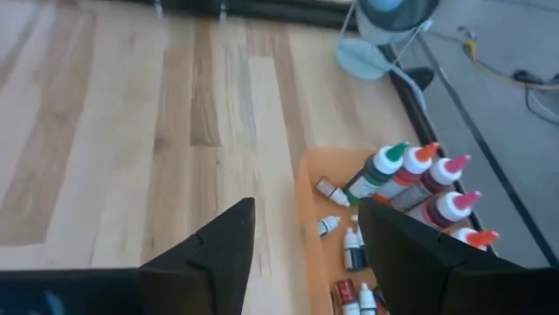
> Which way should I jog the tool to line it up with the tray at (307, 219), left or right?
right
> Find how much the tray at (307, 219) is above or below the end effector axis, per the wrist camera. I need it in cm.
down by 11
> Depth reading at the tray at (307, 219) (cm)?
30
